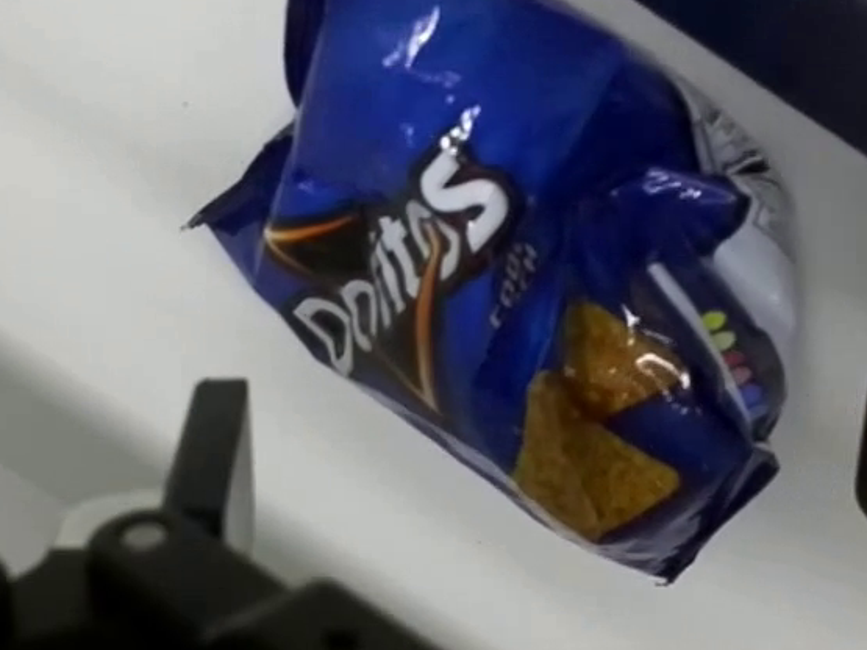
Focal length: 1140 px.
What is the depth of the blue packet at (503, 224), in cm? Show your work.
Actual size ≈ 8.4 cm
Endpoints: (380, 396), (629, 50)
Size in pixels = √((629 − 380)² + (396 − 50)²) = 426 px
Distance from the camera = focal length × actual size / size in pixels = 1140 × 8.4 / 426 = 22.5 cm
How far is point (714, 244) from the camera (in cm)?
20.5
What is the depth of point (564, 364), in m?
0.211
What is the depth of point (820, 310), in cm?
23.8
